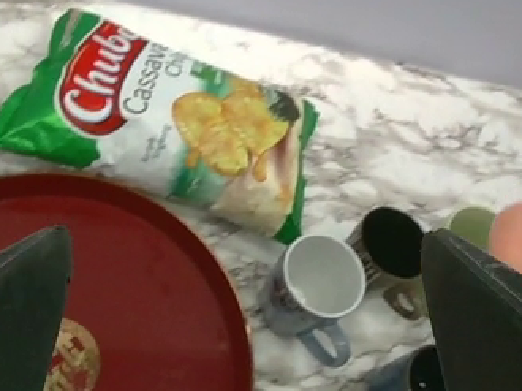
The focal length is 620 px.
the red tray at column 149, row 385 depth value = 0.472m
forward distance from the jaw tips along the approach axis to the grey-blue mug at column 315, row 285 = 0.175m
lateral gap from the gripper to the grey-blue mug at column 315, row 285 = 0.043m right
the red tray lateral offset from the jaws = 0.087m left
